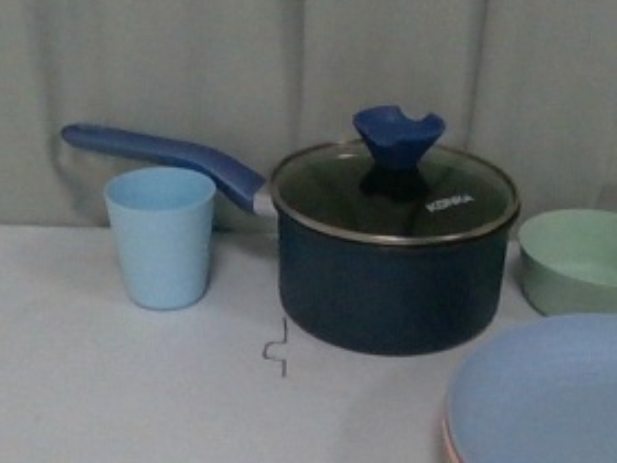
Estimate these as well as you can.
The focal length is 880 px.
the spot at pixel 426,448 / the spot at pixel 25,128 distance (m): 0.38
the spot at pixel 155,54 / the spot at pixel 274,393 distance (m): 0.26
the spot at pixel 175,259 / the spot at pixel 351,7 distance (m): 0.21
